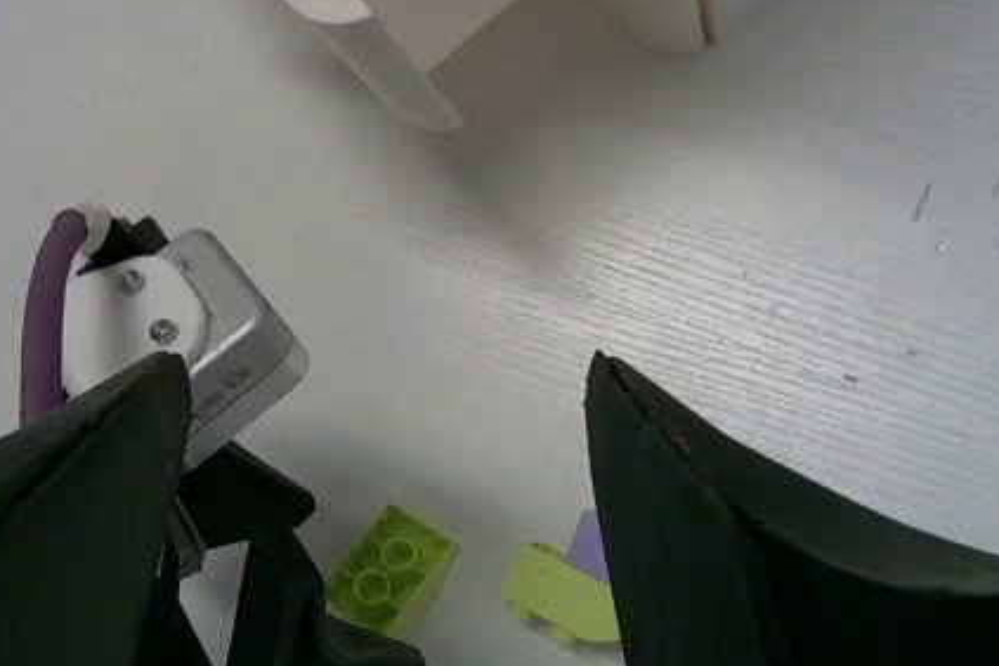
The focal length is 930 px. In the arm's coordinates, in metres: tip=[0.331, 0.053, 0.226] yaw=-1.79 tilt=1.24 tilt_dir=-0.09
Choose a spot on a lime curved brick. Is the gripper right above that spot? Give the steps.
Lime curved brick: at (381, 589)
Going straight down, the gripper lands at: (606, 496)
Error right in the image ≈ -0.080 m
Error up in the image ≈ -0.033 m
Image right, in the arm's axes = (cos(yaw), sin(yaw)) = (cos(-1.79), sin(-1.79)) = (-0.217, -0.976)
Image up, in the arm's axes = (-sin(yaw), cos(yaw)) = (0.976, -0.217)
Move = error right × image right + error up × image up = -0.080 × (-0.217, -0.976) + (-0.033) × (0.976, -0.217) = (-0.015, 0.085) m
Goal = tip + move = (0.331, 0.053) + (-0.015, 0.085) = (0.316, 0.138) m
Length of the move = √((-0.015)² + 0.085²) = 0.086 m
Lined up (within 0.02 m)? 0.086 ≥ 0.02, so no
